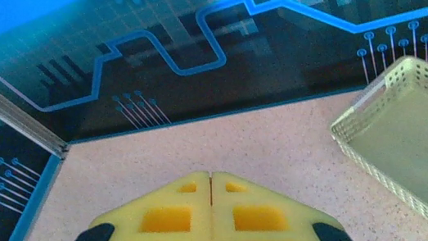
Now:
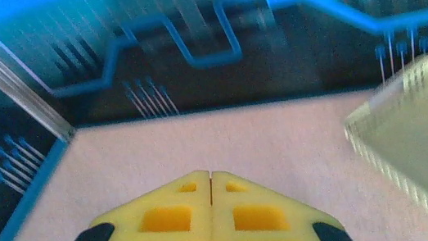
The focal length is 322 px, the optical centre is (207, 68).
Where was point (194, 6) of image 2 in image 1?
[176, 20]
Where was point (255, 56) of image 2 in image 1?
[241, 64]
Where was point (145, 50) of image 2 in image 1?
[131, 64]
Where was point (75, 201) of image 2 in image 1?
[73, 218]
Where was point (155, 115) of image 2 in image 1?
[147, 126]
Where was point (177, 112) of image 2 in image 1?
[168, 122]
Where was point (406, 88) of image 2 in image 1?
[389, 89]
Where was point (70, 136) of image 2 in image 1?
[64, 152]
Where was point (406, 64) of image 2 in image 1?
[388, 66]
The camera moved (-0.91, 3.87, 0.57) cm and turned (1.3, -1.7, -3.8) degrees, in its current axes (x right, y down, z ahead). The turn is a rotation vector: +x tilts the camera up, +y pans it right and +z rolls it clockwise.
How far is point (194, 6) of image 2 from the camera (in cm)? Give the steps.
Same point in image 1: (176, 20)
Lens distortion: small
Without the rotation = (176, 20) rotated by (-1.3, 1.7, 3.8) degrees = (189, 26)
Shift in y = 26 - 6 = 20 px
Pixels from centre = 26 - 68 = -42 px
Depth = (focal length * move down - pixels from centre * move ahead) / shift = (322 * 3.87 - (-42) * 0.57) / 20 = (1246.14 - (-23.94)) / 20 = 1270.08 / 20 = 63.5 cm
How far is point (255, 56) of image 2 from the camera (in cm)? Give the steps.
Same point in image 1: (241, 64)
Lens distortion: small
Without the rotation = (241, 64) rotated by (-1.3, 1.7, 3.8) degrees = (251, 74)
Shift in y = 74 - 56 = 18 px
Pixels from centre = 74 - 68 = 6 px
Depth = (focal length * move down - pixels from centre * move ahead) / shift = (322 * 3.87 - 6 * 0.57) / 18 = (1246.14 - 3.42) / 18 = 1242.72 / 18 = 69.0 cm
